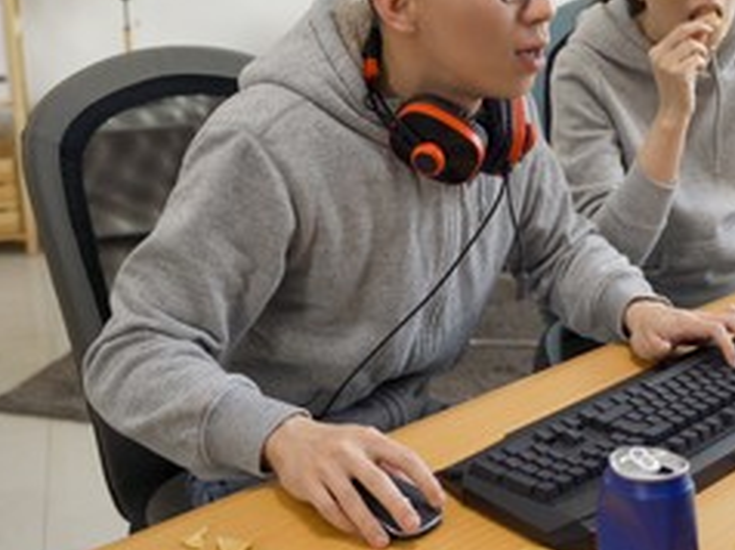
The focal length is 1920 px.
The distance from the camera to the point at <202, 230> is 1.72 m.
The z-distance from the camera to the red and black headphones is 1.79 m.
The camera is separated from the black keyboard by 1.70 m.
